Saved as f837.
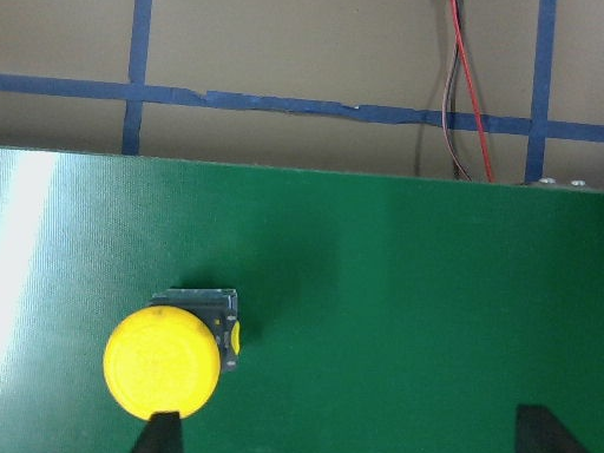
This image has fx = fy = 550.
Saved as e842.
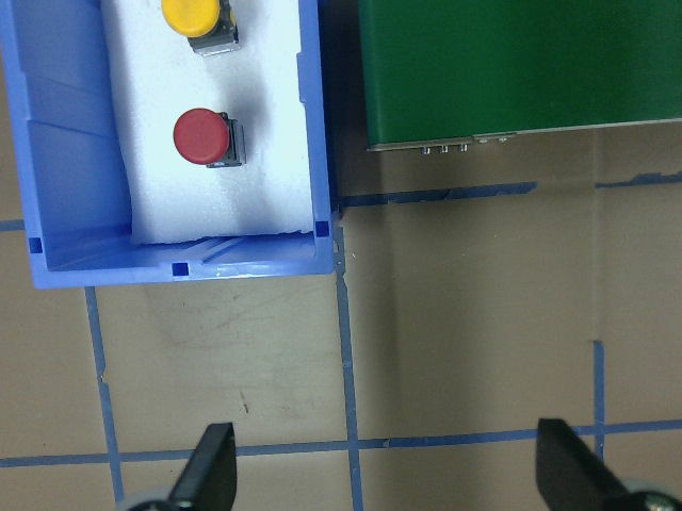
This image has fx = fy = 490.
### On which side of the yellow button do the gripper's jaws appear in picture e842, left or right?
Right.

